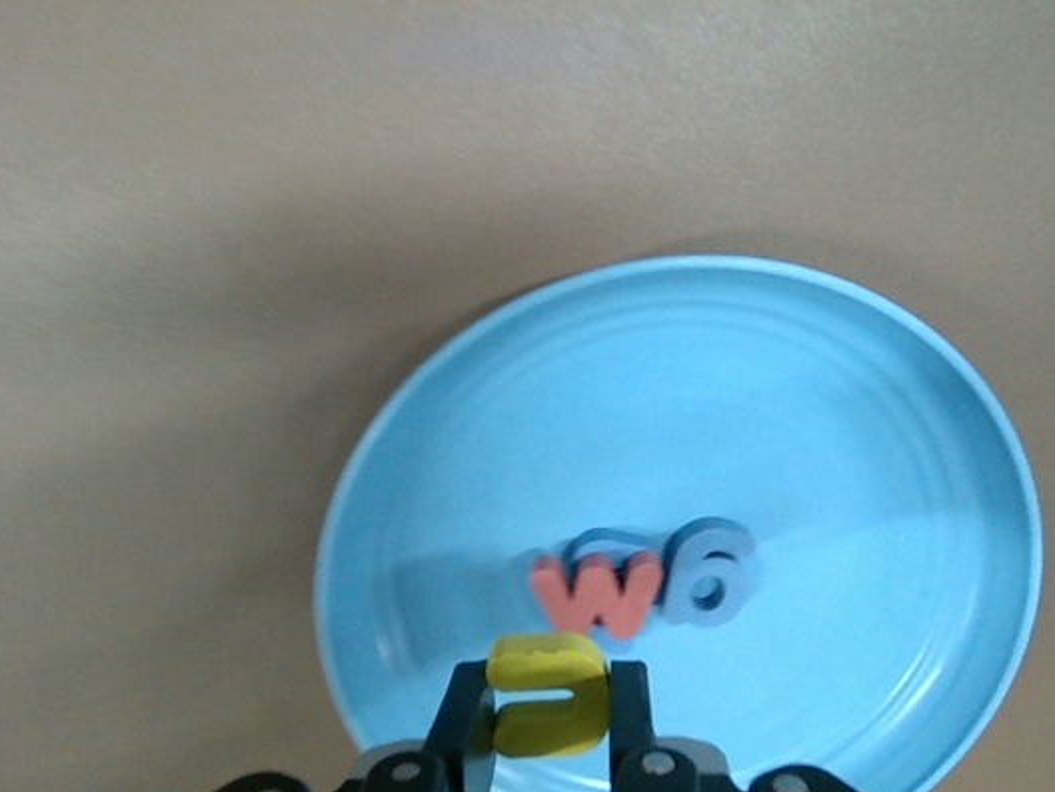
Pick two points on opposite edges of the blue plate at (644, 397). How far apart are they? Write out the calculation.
Actual span: about 18.7 cm
Edge pixels: (343, 476), (1039, 560)
Span in pixels = sqrt((1039 - 343)^2 + (560 - 476)^2) = 701 px
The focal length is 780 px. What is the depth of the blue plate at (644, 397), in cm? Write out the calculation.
Distance = focal length * actual span / span in pixels = 780 * 18.7 / 701 = 20.8 cm
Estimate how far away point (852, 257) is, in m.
0.206
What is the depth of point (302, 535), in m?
0.221
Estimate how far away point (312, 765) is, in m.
0.247
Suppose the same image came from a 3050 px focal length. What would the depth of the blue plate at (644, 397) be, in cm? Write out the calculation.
Distance = focal length * actual span / span in pixels = 3050 * 18.7 / 701 = 81.4 cm
